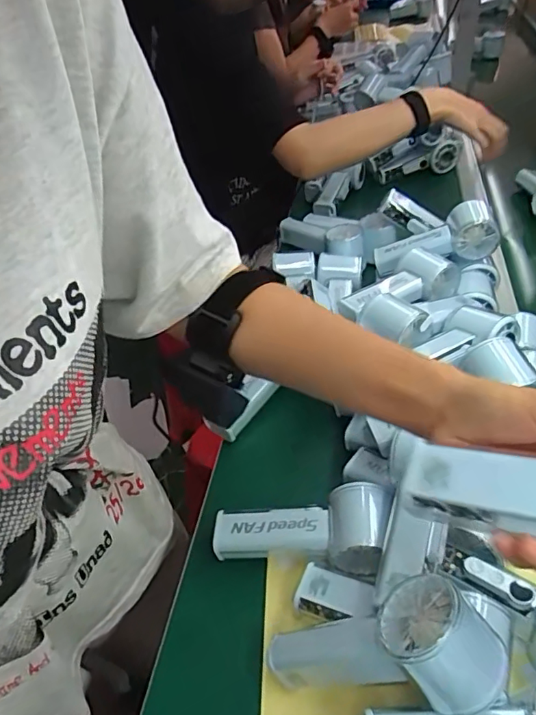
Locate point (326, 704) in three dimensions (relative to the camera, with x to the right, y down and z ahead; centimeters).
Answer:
(4.2, 24.7, 35.8)

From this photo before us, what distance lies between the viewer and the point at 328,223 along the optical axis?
778 mm

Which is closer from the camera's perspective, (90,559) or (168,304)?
(168,304)

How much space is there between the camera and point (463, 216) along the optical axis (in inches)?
24.77

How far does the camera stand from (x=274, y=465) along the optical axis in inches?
20.07

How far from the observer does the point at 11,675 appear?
13.54 inches

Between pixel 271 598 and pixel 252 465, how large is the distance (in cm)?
13.1

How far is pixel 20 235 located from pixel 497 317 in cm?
44.7

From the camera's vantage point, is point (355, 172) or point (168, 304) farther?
point (355, 172)

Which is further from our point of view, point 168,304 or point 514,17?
point 514,17

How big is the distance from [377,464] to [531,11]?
1.864 metres

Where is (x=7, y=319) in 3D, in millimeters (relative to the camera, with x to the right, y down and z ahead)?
(-95, -14, 192)

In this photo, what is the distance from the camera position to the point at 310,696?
1.190 ft

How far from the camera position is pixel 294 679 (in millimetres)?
348

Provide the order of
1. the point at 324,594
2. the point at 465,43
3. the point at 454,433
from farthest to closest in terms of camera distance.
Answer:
1. the point at 465,43
2. the point at 324,594
3. the point at 454,433

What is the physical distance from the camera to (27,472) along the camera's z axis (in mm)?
197

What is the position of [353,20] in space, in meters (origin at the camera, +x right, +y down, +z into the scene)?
(0.232, -0.907, 1.404)

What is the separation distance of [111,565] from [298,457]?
0.198 m

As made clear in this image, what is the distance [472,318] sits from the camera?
517 mm

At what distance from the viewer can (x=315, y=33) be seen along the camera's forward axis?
136.4 centimetres

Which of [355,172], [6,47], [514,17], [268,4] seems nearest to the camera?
[6,47]

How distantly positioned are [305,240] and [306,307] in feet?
1.444

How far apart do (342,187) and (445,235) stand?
11.54 inches
